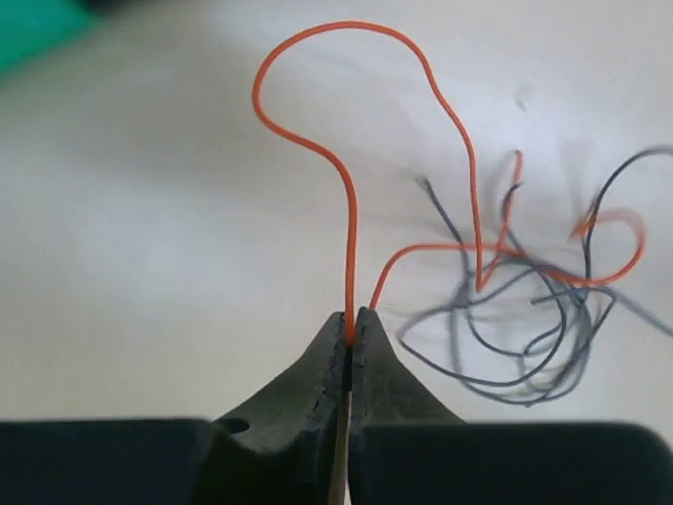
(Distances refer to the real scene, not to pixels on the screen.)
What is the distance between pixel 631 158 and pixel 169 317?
216 mm

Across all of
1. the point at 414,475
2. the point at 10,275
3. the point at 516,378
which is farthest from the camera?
the point at 516,378

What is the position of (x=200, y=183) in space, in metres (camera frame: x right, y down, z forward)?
(-0.056, -0.029, 0.227)

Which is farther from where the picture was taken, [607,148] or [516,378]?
[516,378]

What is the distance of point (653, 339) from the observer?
25.6cm

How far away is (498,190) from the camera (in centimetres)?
23.2

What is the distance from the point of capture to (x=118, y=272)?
0.779 ft

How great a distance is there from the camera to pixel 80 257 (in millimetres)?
235

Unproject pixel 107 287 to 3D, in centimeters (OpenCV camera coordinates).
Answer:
(-9.8, 1.5, 24.0)

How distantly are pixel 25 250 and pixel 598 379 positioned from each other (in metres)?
0.269

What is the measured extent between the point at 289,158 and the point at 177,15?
0.222ft

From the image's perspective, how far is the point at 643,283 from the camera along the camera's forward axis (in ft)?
0.810

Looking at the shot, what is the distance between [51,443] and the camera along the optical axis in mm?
34

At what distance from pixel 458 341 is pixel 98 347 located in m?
0.163

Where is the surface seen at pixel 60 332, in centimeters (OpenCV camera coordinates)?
(-12.1, 3.5, 24.5)

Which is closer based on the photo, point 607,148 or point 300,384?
point 300,384

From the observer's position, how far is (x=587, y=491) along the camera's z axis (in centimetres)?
3.0

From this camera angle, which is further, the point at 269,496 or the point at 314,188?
the point at 314,188

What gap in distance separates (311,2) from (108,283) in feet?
0.471

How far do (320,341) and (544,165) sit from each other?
0.157 meters

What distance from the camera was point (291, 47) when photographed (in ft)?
0.698

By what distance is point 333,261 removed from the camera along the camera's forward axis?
23.9 cm

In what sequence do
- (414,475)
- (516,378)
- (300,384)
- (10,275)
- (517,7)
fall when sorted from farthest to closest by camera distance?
(516,378) > (10,275) > (517,7) > (300,384) > (414,475)
